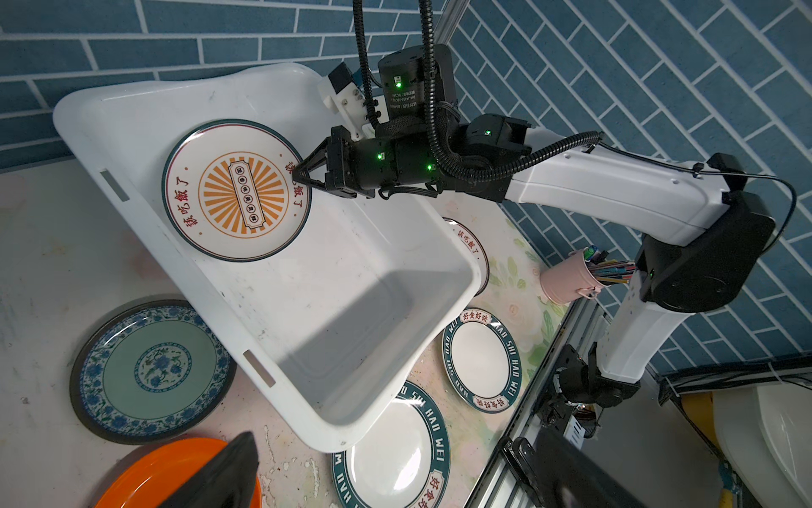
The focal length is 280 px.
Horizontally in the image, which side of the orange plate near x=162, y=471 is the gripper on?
right
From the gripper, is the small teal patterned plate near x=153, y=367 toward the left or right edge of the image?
left
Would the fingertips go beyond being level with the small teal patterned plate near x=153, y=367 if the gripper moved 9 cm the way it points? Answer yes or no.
no
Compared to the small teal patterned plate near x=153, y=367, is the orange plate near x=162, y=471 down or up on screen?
down
